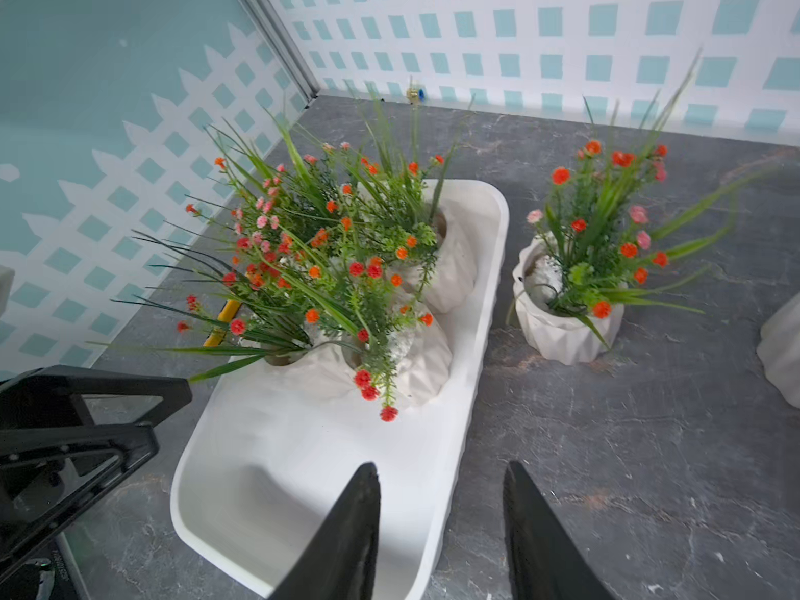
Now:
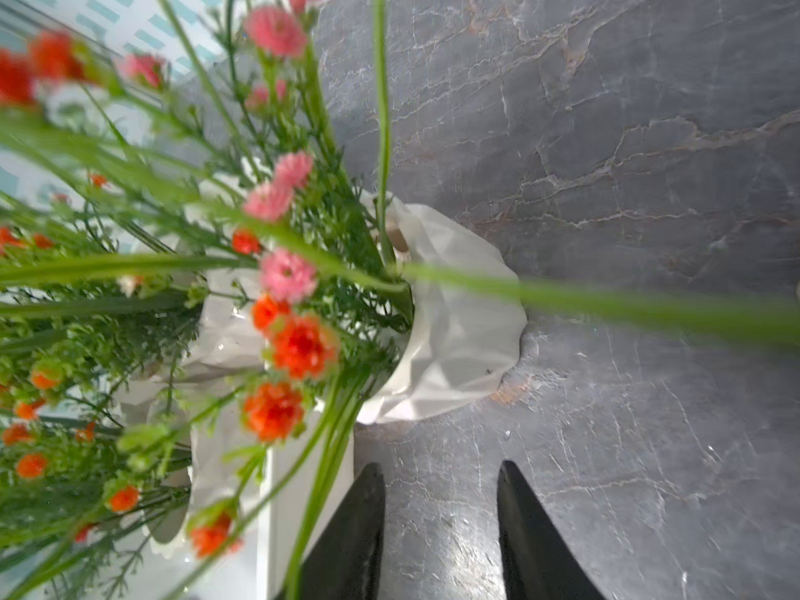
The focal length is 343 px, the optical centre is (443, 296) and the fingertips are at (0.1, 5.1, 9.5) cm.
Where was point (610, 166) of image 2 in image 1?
[678, 272]
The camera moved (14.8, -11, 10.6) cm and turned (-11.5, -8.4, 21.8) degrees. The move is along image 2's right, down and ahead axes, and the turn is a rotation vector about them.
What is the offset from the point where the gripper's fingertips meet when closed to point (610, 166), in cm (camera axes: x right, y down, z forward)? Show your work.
Same point in image 1: (678, 272)
Lens distortion: small
With the camera's turn undone = (678, 272) rotated by (11.5, 8.4, -21.8) degrees = (733, 80)
Shift in x = 733 − 610 = 123 px
Pixels from centre = 733 − 443 = 290 px
Depth = (focal length × move right − pixels from centre × move ahead) / shift = (343 × 14.8 − 290 × 10.6) / 123 = (5076.4 − 3074) / 123 = 2002.4 / 123 = 16.3 cm
Right of the camera ≈ 7.9 cm
Down from the camera ≈ -5.8 cm
Offset = (right, down, depth) − fingertips = (7.9, -5.8, 16.3) − (0.1, 5.1, 9.5) = (7.8, -10.9, 6.8) cm
Between the fingers? no
